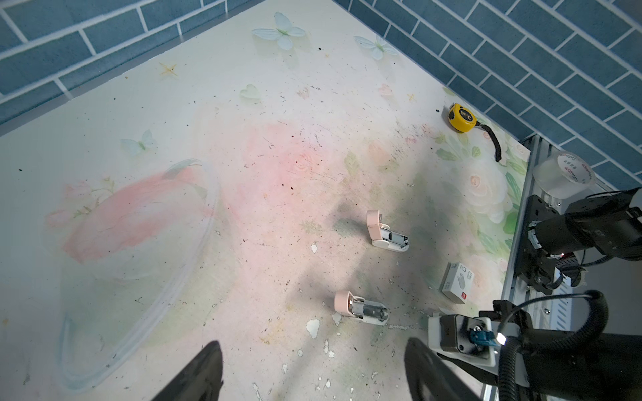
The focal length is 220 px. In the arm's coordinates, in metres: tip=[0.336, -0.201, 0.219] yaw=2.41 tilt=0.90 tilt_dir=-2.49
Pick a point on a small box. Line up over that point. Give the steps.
Small box: at (458, 286)
Going straight down, the gripper lands at: (272, 333)
Error right in the image ≈ 0.283 m
Error up in the image ≈ 0.058 m
Image right, in the arm's axes = (cos(yaw), sin(yaw)) = (cos(2.41), sin(2.41)) = (-0.744, 0.668)
Image up, in the arm's axes = (-sin(yaw), cos(yaw)) = (-0.668, -0.744)
Move = error right · image right + error up · image up = 0.283 · (-0.744, 0.668) + 0.058 · (-0.668, -0.744) = (-0.249, 0.146) m
Target = tip + move = (0.336, -0.201) + (-0.249, 0.146) = (0.087, -0.055) m
Length of the move = √((-0.249)² + 0.146²) = 0.289 m
Already lined up (within 0.02 m)? 0.289 ≥ 0.02, so no
